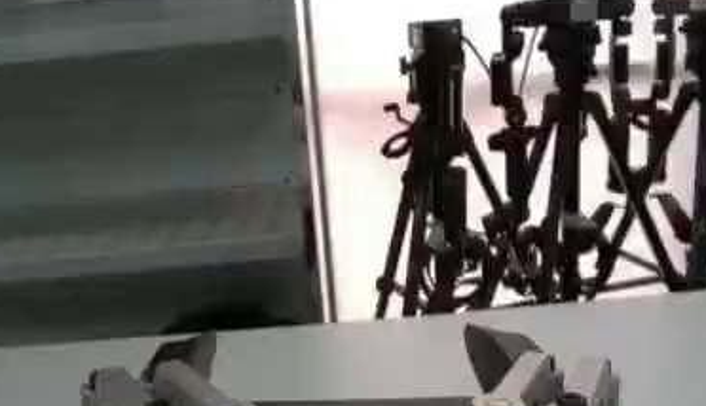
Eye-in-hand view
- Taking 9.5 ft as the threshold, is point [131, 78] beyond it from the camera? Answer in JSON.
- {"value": false}
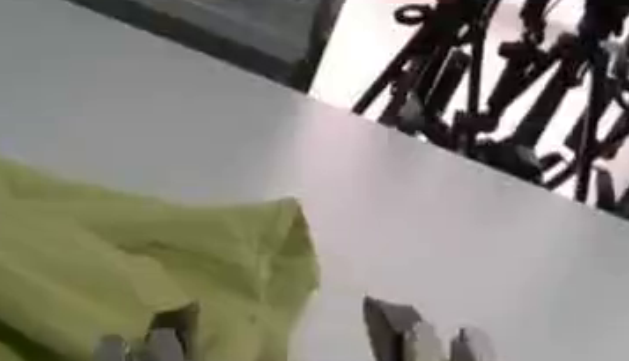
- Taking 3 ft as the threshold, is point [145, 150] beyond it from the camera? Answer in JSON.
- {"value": false}
